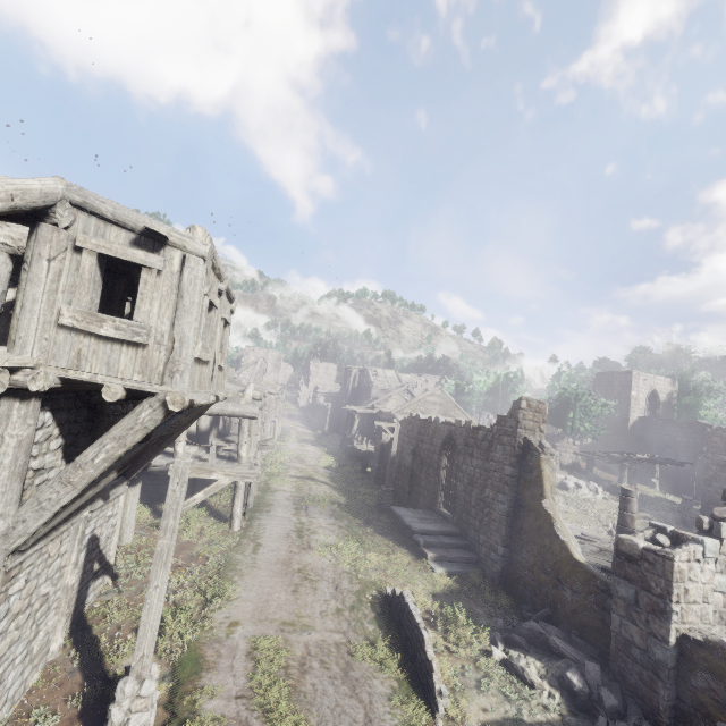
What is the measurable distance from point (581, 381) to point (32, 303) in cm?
7816

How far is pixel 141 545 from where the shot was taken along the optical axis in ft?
39.8

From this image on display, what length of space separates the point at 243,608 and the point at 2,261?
9.91 metres

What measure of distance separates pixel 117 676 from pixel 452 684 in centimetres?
716

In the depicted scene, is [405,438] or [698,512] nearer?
[405,438]

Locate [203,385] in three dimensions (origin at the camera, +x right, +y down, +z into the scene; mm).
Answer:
(-3537, 491, 8055)

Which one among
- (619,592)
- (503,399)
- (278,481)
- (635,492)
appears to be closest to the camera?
(619,592)

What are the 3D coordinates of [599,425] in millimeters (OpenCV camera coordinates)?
(20911, 5566, 32094)

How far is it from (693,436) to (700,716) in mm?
32094

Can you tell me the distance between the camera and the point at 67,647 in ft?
25.0

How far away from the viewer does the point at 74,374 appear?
582cm

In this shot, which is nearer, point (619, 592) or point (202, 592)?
point (619, 592)

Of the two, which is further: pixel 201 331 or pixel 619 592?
pixel 619 592

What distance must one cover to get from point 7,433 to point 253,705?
6.53 metres

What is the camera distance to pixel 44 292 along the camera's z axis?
5.72 m

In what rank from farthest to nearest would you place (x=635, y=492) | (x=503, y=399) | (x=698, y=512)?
(x=503, y=399)
(x=698, y=512)
(x=635, y=492)

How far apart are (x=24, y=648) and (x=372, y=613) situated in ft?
25.2

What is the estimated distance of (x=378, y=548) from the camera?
1455 centimetres

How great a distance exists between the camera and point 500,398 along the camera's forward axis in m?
44.8

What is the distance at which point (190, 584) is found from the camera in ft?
34.5

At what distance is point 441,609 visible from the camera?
11281 millimetres

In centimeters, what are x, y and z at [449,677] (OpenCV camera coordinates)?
(207, 751, 866)

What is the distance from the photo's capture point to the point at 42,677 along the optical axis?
23.0ft
